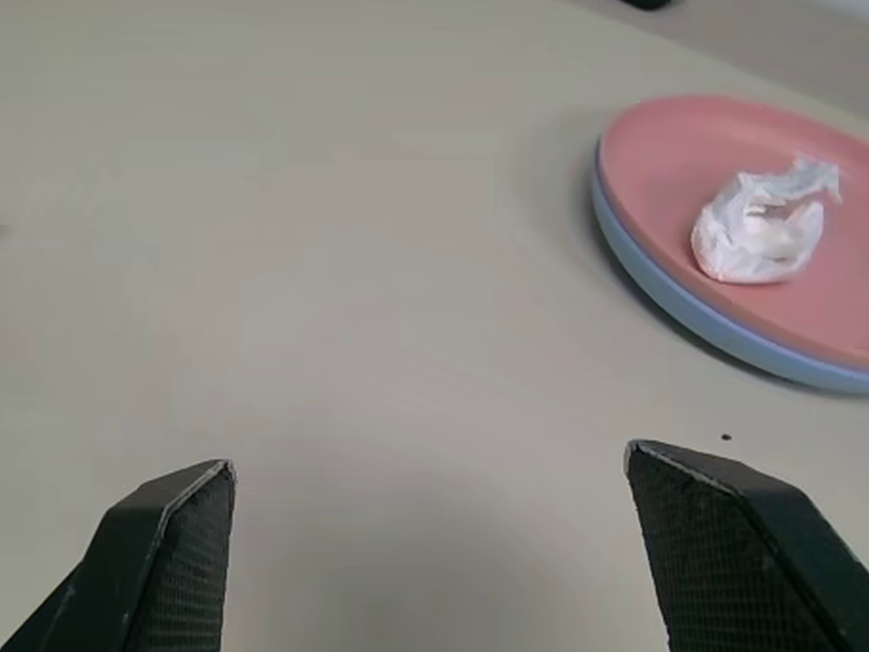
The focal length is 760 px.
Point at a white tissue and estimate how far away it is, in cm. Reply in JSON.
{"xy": [757, 233], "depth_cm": 32.3}
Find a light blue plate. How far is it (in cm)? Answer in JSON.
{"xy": [706, 323], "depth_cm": 30.2}
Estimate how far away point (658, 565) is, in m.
0.093
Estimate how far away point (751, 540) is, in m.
0.070
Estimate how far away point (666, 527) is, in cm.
9.1
